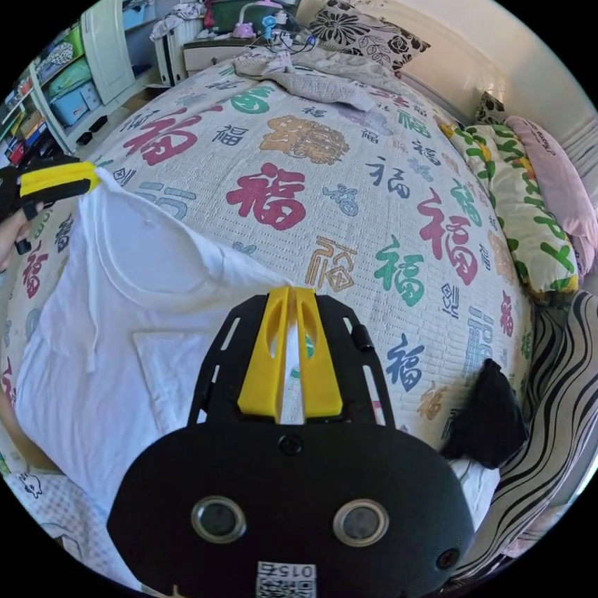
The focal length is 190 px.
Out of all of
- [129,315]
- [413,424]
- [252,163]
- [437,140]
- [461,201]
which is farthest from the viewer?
[437,140]

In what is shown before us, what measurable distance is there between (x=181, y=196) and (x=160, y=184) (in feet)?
0.193

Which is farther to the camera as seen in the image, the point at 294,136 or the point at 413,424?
the point at 294,136

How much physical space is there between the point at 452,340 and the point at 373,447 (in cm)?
37.7

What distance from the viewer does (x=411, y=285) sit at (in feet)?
0.981

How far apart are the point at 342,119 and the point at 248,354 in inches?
23.76

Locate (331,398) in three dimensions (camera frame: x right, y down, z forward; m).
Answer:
(0.011, 0.034, 0.062)

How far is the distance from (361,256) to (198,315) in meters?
0.250

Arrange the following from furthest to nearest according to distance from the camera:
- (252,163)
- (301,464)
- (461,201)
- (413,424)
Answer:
(461,201) > (252,163) > (413,424) > (301,464)

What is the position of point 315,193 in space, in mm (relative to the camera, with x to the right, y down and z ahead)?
(28, -180, 305)

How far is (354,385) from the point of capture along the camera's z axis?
6.6 centimetres

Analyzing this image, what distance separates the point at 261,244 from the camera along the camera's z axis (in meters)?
0.269

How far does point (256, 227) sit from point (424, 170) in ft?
1.591

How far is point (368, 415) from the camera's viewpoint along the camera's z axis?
56mm

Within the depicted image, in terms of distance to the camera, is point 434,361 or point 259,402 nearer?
point 259,402

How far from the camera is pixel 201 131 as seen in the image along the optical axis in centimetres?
29.1

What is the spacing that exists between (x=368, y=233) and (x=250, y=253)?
0.639 feet

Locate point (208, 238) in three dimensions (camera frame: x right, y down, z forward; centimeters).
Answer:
(-13.1, -8.6, 25.6)

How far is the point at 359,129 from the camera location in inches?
15.18

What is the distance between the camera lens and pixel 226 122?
1.013ft

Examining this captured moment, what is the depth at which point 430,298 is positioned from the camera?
1.001 ft

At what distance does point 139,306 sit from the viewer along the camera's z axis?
221mm

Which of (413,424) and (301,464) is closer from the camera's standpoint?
(301,464)
